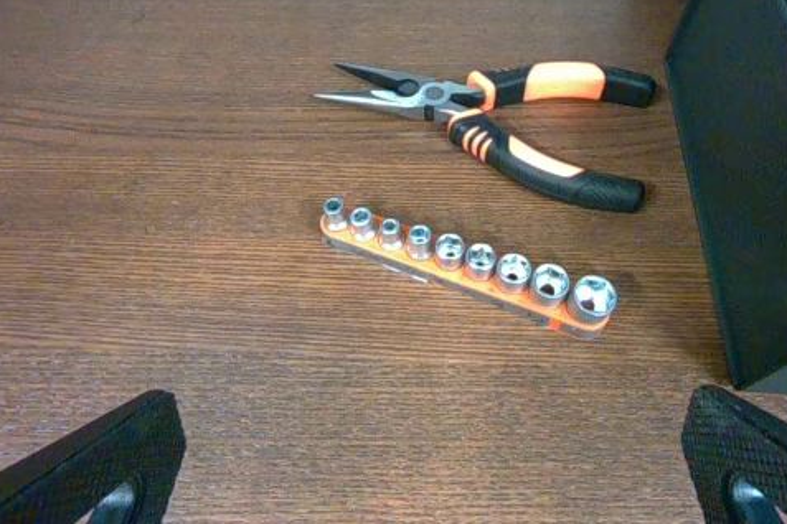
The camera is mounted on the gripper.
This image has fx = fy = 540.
### Suppose the orange socket rail at (551, 317) is dragged straight away from the pliers at (414, 96). Which way does it move in the camera's view, left or right?
A) right
B) left
A

### Poking the orange socket rail at (551, 317) so it drifts toward the pliers at (414, 96): left or right side, as the camera sees it?
A) right
B) left
A

### Scanning this photo from bottom to top, which of the orange socket rail at (551, 317) or the pliers at (414, 96) do you reach last?
A) the pliers
B) the orange socket rail
A

